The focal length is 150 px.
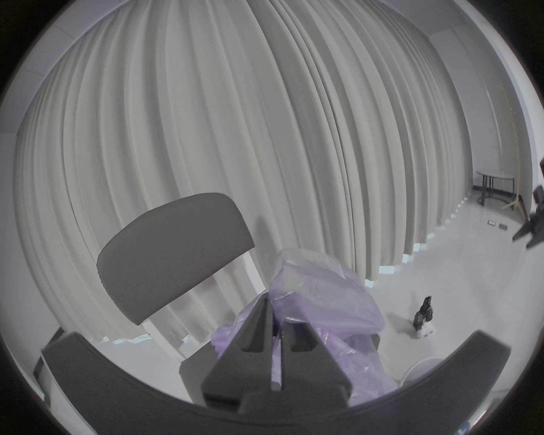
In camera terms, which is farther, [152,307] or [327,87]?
[327,87]

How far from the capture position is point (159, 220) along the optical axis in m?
0.281

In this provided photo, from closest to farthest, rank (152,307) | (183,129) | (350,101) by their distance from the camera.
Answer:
(152,307) < (183,129) < (350,101)

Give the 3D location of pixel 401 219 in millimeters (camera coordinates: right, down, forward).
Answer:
(814, 5, 740)

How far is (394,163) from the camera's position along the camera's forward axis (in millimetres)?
654

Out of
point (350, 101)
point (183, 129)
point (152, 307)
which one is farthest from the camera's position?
point (350, 101)

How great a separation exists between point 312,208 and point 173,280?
0.541 metres

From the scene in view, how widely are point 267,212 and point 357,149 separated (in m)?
0.557

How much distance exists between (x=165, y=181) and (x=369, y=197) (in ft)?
3.152

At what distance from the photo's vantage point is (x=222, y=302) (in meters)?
0.687

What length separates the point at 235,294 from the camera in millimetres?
645

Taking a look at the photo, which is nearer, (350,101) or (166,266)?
(166,266)

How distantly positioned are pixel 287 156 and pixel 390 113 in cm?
68.5

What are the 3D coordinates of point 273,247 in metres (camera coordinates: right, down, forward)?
(0.003, 0.125, 0.630)

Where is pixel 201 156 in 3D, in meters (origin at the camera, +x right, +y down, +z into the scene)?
(-0.281, -0.244, 0.516)

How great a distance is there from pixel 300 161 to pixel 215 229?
0.408m

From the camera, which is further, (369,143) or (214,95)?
(369,143)

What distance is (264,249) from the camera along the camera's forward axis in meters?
0.674

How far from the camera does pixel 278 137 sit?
585mm

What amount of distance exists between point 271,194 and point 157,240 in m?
0.431

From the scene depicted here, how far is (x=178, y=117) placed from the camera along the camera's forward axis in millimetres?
437

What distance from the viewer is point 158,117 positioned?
0.455 m

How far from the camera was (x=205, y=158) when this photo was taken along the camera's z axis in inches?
20.89
